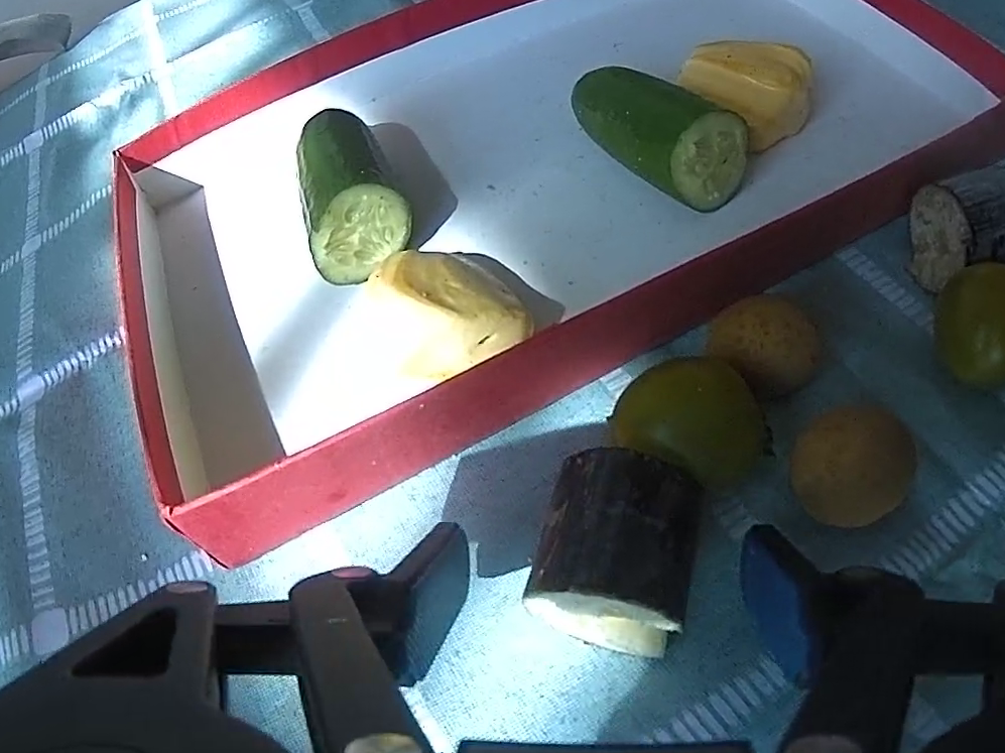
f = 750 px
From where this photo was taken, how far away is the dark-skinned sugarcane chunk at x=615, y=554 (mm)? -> Looks like 142 millimetres.
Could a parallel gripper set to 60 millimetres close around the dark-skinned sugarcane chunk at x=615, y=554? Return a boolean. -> True
